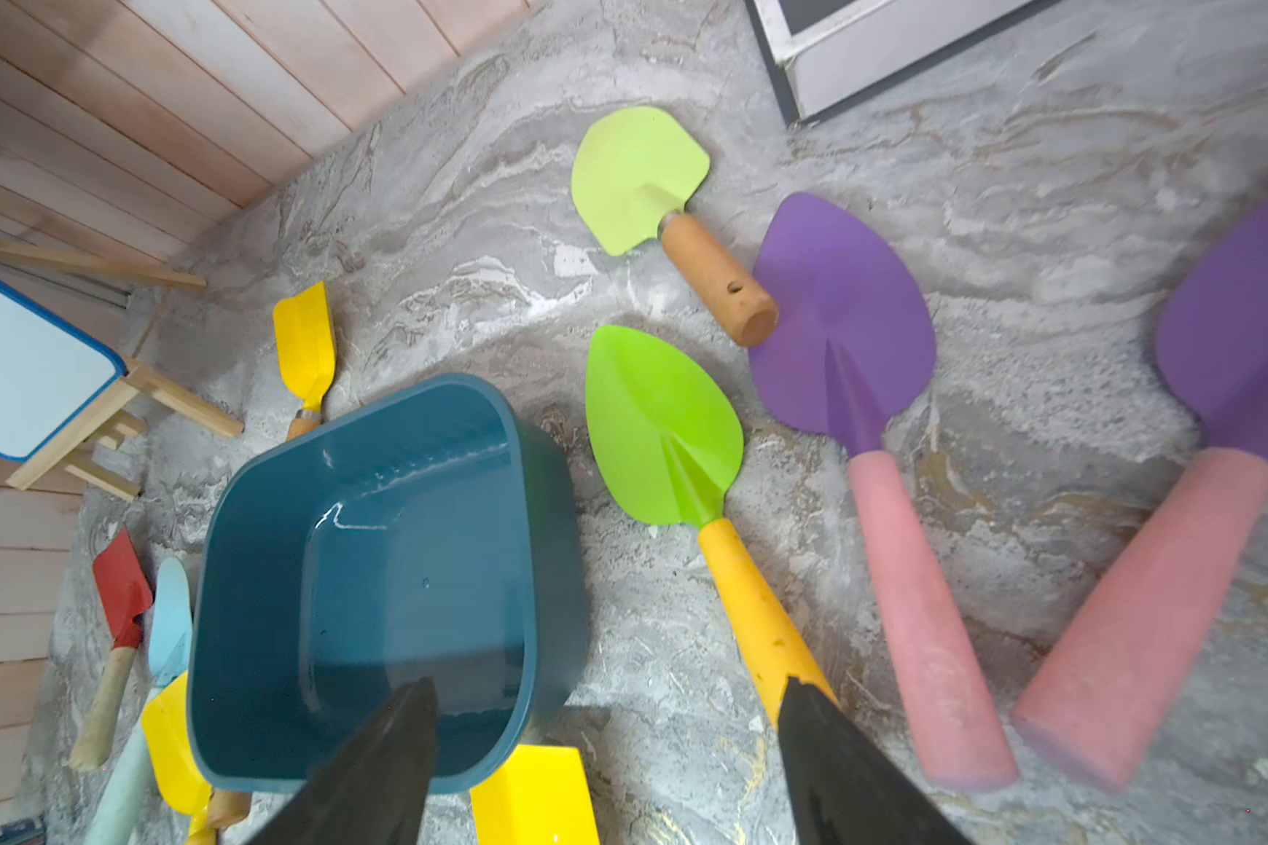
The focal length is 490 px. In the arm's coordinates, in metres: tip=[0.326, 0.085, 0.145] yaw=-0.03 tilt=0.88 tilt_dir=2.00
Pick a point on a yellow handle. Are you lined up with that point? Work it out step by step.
Yellow handle: pixel (777, 657)
Where the gripper would land if it went straight down: (747, 652)
Error right in the picture ≈ 0.012 m
Error up in the picture ≈ -0.001 m
Picture right, in the arm's axes = (cos(yaw), sin(yaw)) = (cos(-0.03), sin(-0.03)) = (1.000, -0.030)
Picture up, in the arm's axes = (-sin(yaw), cos(yaw)) = (0.030, 1.000)
Move = error right * picture right + error up * picture up = 0.012 * (1.000, -0.030) + (-0.001) * (0.030, 1.000) = (0.012, -0.001) m
Goal = tip + move = (0.326, 0.085) + (0.012, -0.001) = (0.338, 0.084) m
Length of the move = sqrt(0.012^2 + (-0.001)^2) = 0.012 m
Lined up (within 0.02 m)? 0.012 < 0.02, so yes
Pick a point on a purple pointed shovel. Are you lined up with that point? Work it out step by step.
Purple pointed shovel: pixel (845, 362)
Where the gripper would land if it went straight down: (747, 652)
Error right in the picture ≈ 0.047 m
Error up in the picture ≈ 0.110 m
Picture right, in the arm's axes = (cos(yaw), sin(yaw)) = (cos(-0.03), sin(-0.03)) = (1.000, -0.030)
Picture up, in the arm's axes = (-sin(yaw), cos(yaw)) = (0.030, 1.000)
Move = error right * picture right + error up * picture up = 0.047 * (1.000, -0.030) + 0.110 * (0.030, 1.000) = (0.050, 0.109) m
Goal = tip + move = (0.326, 0.085) + (0.050, 0.109) = (0.376, 0.194) m
Length of the move = sqrt(0.050^2 + 0.109^2) = 0.120 m
Lined up (within 0.02 m)? 0.120 >= 0.02, so no
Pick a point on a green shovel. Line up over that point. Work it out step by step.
Green shovel: pixel (661, 417)
Where the gripper would land if it went straight down: (747, 652)
Error right in the picture ≈ -0.040 m
Error up in the picture ≈ 0.100 m
Picture right, in the arm's axes = (cos(yaw), sin(yaw)) = (cos(-0.03), sin(-0.03)) = (1.000, -0.030)
Picture up, in the arm's axes = (-sin(yaw), cos(yaw)) = (0.030, 1.000)
Move = error right * picture right + error up * picture up = -0.040 * (1.000, -0.030) + 0.100 * (0.030, 1.000) = (-0.037, 0.101) m
Goal = tip + move = (0.326, 0.085) + (-0.037, 0.101) = (0.289, 0.186) m
Length of the move = sqrt((-0.037)^2 + 0.101^2) = 0.108 m
Lined up already (within 0.02 m)? 0.108 >= 0.02, so no
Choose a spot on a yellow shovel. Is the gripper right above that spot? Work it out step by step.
Yellow shovel: pixel (301, 314)
Where the gripper would land if it went straight down: (747, 652)
Error right in the picture ≈ -0.350 m
Error up in the picture ≈ 0.225 m
Picture right, in the arm's axes = (cos(yaw), sin(yaw)) = (cos(-0.03), sin(-0.03)) = (1.000, -0.030)
Picture up, in the arm's axes = (-sin(yaw), cos(yaw)) = (0.030, 1.000)
Move = error right * picture right + error up * picture up = -0.350 * (1.000, -0.030) + 0.225 * (0.030, 1.000) = (-0.343, 0.236) m
Goal = tip + move = (0.326, 0.085) + (-0.343, 0.236) = (-0.017, 0.321) m
Length of the move = sqrt((-0.343)^2 + 0.236^2) = 0.416 m
Lined up (within 0.02 m)? 0.416 >= 0.02, so no
